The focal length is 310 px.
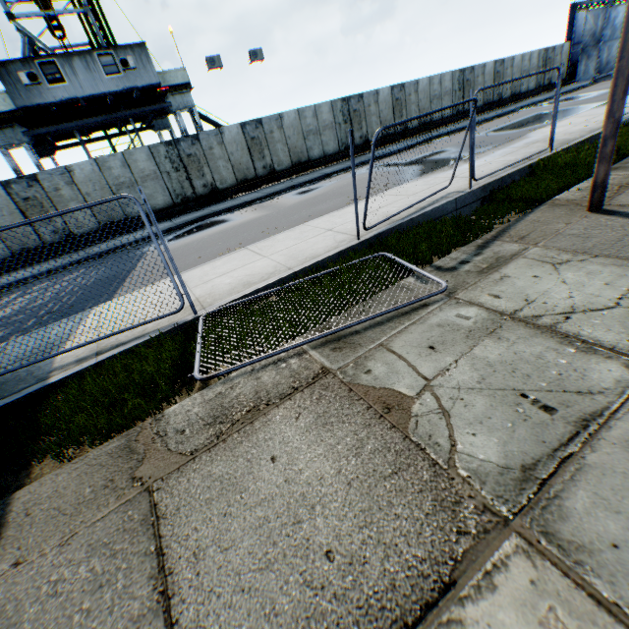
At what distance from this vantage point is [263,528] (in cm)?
226

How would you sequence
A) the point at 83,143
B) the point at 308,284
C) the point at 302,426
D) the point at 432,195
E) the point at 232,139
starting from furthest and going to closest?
1. the point at 83,143
2. the point at 232,139
3. the point at 432,195
4. the point at 308,284
5. the point at 302,426

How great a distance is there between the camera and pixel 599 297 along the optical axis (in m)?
3.53

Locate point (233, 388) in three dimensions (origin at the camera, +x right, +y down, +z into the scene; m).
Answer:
(-0.94, 0.86, 3.66)

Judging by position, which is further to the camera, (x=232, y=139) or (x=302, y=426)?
(x=232, y=139)

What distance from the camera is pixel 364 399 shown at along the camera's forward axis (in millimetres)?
3062

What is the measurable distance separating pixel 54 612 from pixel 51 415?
2743mm

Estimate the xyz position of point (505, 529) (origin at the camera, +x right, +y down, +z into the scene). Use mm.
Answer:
(1172, 1316, 1928)

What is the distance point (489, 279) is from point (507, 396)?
2169 millimetres

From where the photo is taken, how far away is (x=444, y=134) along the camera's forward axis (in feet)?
68.3

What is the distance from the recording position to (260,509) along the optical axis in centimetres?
238

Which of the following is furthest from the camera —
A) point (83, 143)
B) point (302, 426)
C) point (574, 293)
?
point (83, 143)

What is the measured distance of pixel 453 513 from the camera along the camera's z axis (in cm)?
206

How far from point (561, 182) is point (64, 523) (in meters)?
10.4

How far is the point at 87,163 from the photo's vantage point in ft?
47.3

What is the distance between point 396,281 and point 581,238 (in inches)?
109

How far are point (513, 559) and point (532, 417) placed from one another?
1.09 metres

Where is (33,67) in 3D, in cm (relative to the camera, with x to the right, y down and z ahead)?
(-1334, -1175, 1495)

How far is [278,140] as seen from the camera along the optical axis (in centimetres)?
1839

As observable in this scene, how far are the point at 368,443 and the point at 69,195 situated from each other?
1787 cm

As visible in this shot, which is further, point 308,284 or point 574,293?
point 308,284

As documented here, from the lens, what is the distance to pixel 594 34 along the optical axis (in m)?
30.0

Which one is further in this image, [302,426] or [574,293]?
[574,293]
